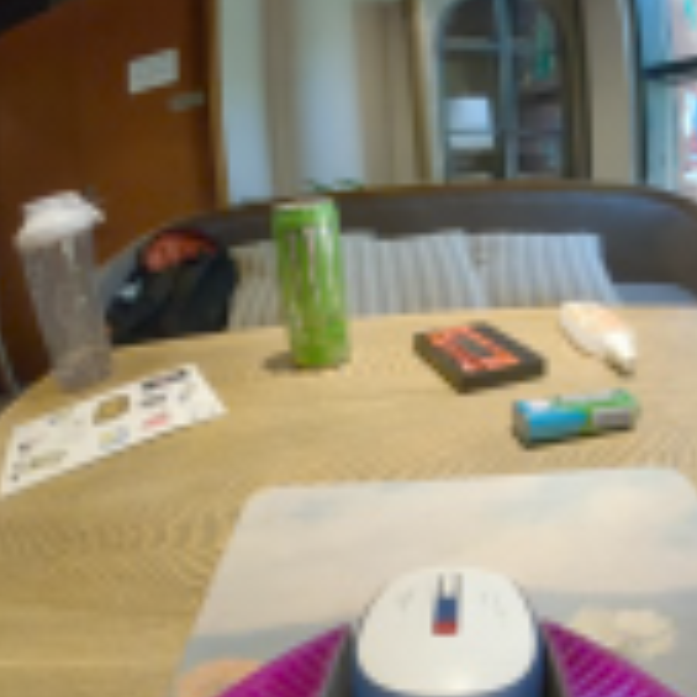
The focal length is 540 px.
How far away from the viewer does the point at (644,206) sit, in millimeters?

1356

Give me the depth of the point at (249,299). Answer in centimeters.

143.2

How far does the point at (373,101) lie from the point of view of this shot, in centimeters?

273.6

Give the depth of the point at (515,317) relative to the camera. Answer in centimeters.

58.0

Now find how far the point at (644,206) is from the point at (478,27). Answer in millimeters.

1604

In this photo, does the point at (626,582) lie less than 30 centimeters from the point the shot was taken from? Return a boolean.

True

